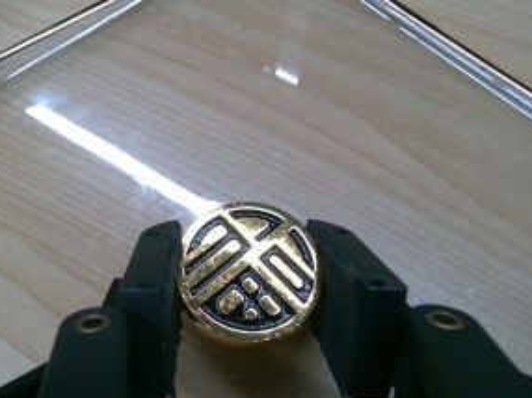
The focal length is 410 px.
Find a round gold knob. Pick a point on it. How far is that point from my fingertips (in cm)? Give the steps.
Where the fingertips would meet: pixel (239, 246), depth: about 11.2 cm
Round gold knob: pixel (248, 266), depth: about 8.6 cm
Forward = object depth - fingertip depth = 8.6 - 11.2 = -2.6 cm
Right of the fingertips: about 0.0 cm
Down from the fingertips: about 0.3 cm
Total distance = sqrt(forward^2 + right^2 + down^2) = sqrt((-2.6)^2 + 0.0^2 + 0.3^2) = 2.6 cm
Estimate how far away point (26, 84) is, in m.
0.154
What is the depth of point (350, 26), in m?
0.162
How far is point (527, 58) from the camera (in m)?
0.152
